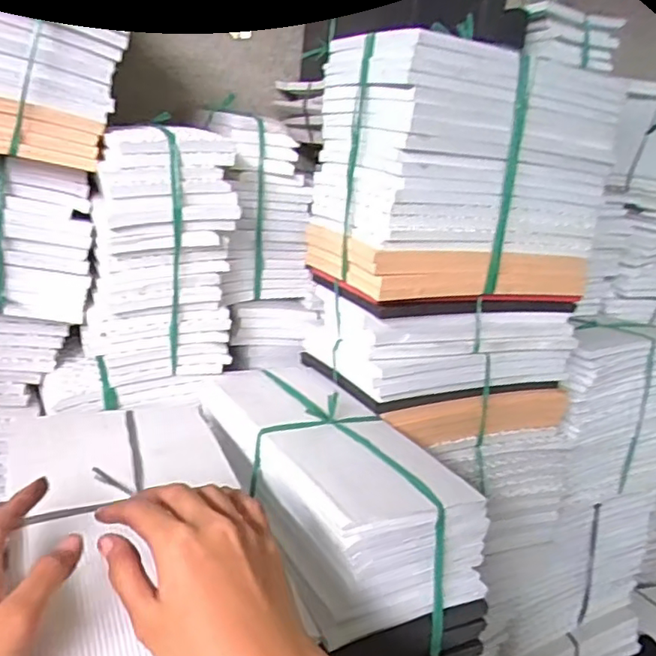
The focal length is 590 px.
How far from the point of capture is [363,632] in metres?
0.410

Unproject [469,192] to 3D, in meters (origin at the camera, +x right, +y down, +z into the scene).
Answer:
(0.140, -0.134, 0.584)

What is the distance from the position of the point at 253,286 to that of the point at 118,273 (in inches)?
6.53

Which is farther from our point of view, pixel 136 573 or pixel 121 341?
pixel 121 341

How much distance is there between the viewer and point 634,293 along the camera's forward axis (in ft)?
3.308

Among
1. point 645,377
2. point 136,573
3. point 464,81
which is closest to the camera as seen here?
point 136,573

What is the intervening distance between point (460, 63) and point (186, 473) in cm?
41.9

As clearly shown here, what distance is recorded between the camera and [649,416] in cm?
85.5

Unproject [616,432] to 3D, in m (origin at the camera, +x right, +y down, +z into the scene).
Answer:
(0.407, 0.148, 0.836)

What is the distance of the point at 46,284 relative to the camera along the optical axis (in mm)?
565

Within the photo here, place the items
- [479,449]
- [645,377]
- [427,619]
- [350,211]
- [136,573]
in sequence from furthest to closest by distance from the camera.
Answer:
[645,377]
[479,449]
[350,211]
[427,619]
[136,573]

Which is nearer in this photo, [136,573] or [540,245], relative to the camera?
[136,573]

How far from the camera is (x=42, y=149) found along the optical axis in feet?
1.704

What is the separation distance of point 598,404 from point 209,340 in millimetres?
532

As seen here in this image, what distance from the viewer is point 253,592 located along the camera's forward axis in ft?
0.886

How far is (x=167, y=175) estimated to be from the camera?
0.536 m

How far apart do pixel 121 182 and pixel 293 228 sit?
218 millimetres

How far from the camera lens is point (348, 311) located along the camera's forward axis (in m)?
0.624

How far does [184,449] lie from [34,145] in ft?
0.969

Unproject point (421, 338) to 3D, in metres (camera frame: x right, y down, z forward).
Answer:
(0.095, 0.010, 0.601)

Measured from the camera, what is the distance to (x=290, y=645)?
0.268 metres

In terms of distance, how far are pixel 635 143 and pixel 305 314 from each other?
84.4cm

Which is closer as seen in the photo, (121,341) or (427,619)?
(427,619)
